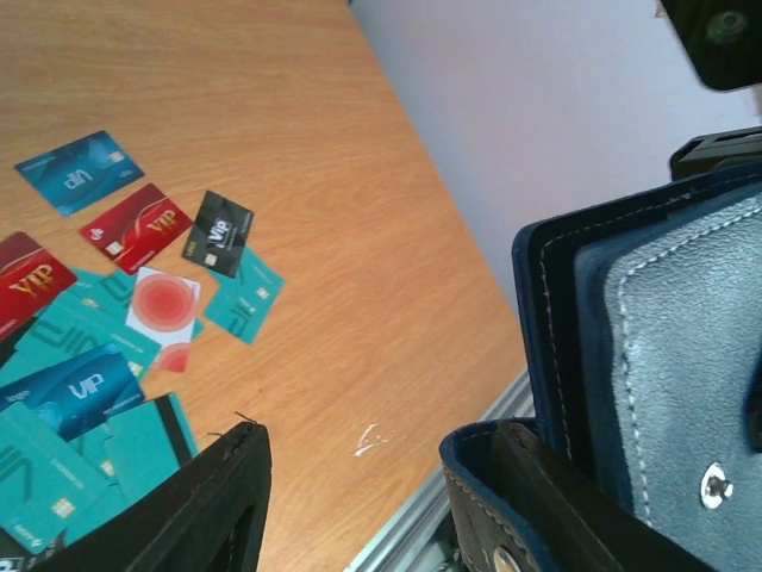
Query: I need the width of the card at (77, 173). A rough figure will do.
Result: 55 mm.
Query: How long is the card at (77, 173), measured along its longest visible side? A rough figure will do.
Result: 80 mm.
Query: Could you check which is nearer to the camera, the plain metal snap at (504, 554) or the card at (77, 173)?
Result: The plain metal snap.
